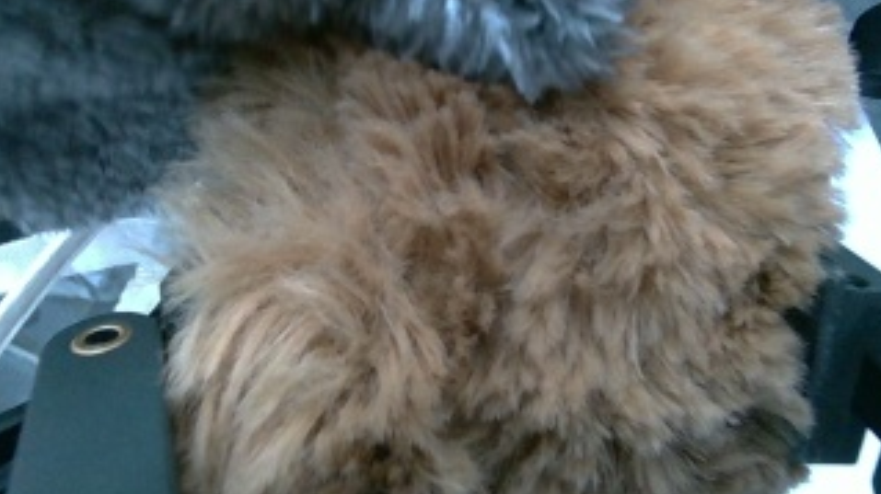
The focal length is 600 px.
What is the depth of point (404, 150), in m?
0.072
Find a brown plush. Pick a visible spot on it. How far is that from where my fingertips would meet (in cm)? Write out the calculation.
Where the fingertips would meet: pixel (496, 213), depth ≈ 11.4 cm
Brown plush: pixel (495, 277), depth ≈ 7.0 cm
Forward = object depth - fingertip depth = 7.0 - 11.4 = -4.4 cm
Right of the fingertips ≈ -0.4 cm
Down from the fingertips ≈ 0.5 cm
Distance = √(forward² + right² + down²) = √((-4.4)² + (-0.4)² + 0.5²) = 4.4 cm
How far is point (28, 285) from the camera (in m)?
0.194
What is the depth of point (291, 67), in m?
0.079
